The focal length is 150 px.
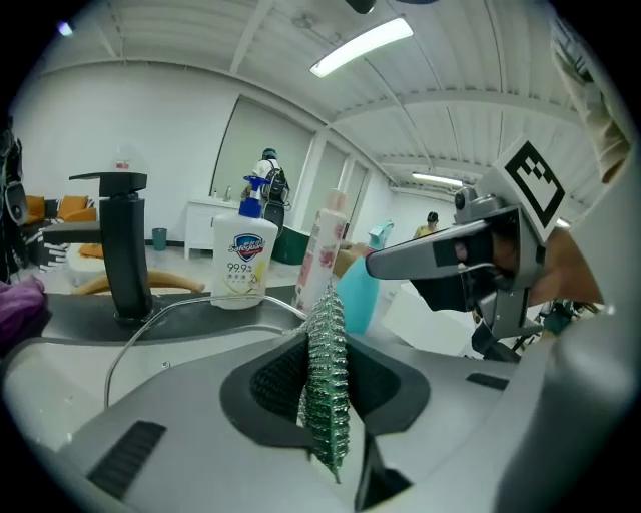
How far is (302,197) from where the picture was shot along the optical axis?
2712mm

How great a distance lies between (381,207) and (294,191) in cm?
281.9

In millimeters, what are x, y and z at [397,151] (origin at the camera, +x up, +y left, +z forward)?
(2409, -1675, 2743)

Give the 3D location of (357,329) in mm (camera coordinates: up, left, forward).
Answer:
(-108, -55, 222)

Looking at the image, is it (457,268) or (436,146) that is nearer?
(457,268)

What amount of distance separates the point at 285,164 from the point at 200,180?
139.6cm

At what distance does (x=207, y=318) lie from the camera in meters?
0.178

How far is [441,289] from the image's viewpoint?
130mm

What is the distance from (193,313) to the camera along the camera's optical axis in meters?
0.173

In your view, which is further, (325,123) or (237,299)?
(325,123)

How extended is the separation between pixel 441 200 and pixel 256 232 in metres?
4.929

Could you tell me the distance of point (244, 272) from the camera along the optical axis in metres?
0.197

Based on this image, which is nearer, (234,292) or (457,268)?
(457,268)

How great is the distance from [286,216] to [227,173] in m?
1.245

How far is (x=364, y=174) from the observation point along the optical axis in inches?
137.84

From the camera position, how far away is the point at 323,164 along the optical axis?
108.75 inches

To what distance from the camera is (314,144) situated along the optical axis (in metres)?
2.408
